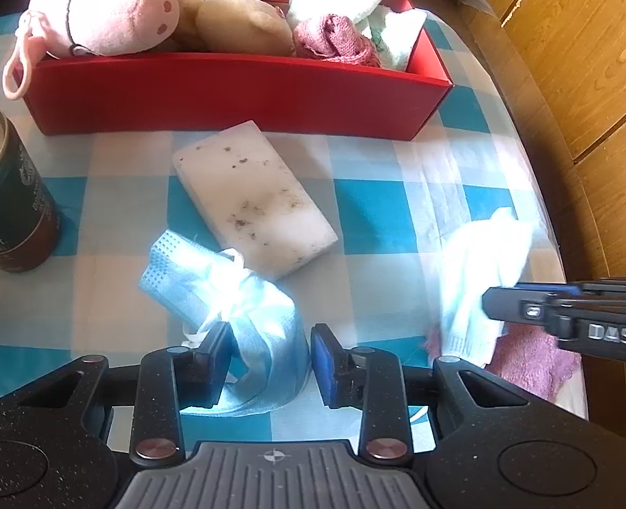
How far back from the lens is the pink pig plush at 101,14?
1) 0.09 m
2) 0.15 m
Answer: 2
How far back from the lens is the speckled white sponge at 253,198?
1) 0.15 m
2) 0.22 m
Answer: 2
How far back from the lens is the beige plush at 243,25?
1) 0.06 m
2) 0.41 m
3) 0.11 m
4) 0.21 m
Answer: 4
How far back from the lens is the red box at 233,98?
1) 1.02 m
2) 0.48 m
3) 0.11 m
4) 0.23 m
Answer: 4
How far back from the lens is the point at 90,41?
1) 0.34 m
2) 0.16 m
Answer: 2
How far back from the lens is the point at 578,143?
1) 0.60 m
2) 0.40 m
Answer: 1
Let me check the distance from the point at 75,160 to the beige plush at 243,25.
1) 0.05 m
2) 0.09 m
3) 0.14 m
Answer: 3
